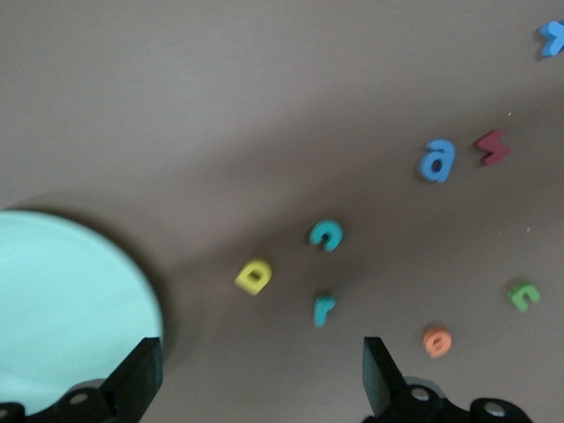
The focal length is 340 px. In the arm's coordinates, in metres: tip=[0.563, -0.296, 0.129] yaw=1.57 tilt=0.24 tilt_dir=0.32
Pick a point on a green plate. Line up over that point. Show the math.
Green plate: at (79, 304)
Spot straight below the gripper: (259, 239)
Error right in the picture ≈ -0.154 m
Error up in the picture ≈ -0.048 m
Picture right, in the arm's axes = (cos(yaw), sin(yaw)) = (cos(1.57), sin(1.57)) = (0.001, 1.000)
Picture up, in the arm's axes = (-sin(yaw), cos(yaw)) = (-1.000, 0.001)
Move = error right * picture right + error up * picture up = -0.154 * (0.001, 1.000) + (-0.048) * (-1.000, 0.001) = (0.048, -0.154) m
New position = tip + move = (0.563, -0.296) + (0.048, -0.154) = (0.611, -0.450) m
Length of the move = sqrt(0.048^2 + (-0.154)^2) = 0.161 m
Lined up already (within 0.02 m)? 0.161 >= 0.02, so no
